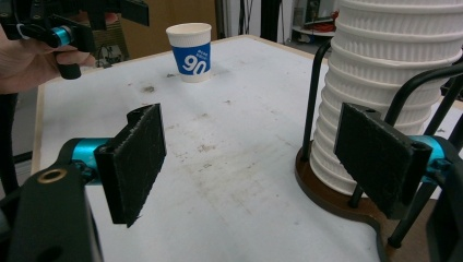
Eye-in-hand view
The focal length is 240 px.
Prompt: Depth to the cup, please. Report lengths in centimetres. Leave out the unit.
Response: 39.0

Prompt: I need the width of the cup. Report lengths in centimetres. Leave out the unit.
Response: 6.3

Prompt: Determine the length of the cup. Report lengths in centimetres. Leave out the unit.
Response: 11.6

